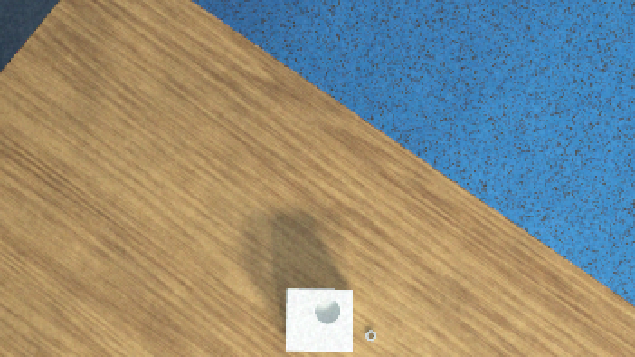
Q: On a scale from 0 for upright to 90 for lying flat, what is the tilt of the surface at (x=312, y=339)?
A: 90 deg
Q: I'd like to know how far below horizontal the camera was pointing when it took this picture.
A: 79 deg
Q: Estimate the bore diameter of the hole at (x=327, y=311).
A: 23 millimetres
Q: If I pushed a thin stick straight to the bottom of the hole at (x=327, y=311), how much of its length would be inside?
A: 11 millimetres
